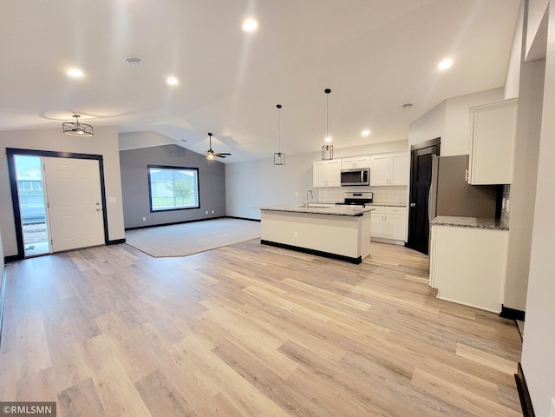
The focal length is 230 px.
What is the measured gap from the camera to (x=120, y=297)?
2855mm

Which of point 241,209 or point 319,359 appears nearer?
point 319,359

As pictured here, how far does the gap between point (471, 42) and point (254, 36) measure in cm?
247

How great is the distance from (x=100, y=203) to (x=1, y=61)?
3792 mm

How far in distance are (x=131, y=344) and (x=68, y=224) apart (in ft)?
15.0

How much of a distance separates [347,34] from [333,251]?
3212mm

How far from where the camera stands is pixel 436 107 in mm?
4117

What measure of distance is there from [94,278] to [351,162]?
19.0 feet

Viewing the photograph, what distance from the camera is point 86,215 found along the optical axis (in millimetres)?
5246

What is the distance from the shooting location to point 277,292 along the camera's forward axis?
2910 mm

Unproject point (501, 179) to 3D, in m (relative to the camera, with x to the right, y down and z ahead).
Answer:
(2.24, -0.29, 2.30)

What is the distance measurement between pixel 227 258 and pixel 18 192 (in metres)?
4.25

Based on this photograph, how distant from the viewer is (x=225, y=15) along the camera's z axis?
6.87 feet

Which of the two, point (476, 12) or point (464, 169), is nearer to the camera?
point (476, 12)

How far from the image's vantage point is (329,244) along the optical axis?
4301mm

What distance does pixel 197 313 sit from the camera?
8.09 feet

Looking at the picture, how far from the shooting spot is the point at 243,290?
2.98 metres

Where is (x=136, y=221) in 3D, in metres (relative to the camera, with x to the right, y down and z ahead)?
(-4.73, 0.45, 7.73)

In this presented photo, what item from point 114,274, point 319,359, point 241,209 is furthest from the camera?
point 241,209

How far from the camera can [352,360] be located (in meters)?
1.76

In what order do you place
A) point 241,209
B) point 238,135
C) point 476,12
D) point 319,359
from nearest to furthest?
point 319,359 < point 476,12 < point 238,135 < point 241,209

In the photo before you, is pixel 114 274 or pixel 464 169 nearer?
pixel 464 169

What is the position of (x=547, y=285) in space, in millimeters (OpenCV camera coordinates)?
(1375, 391, 1172)
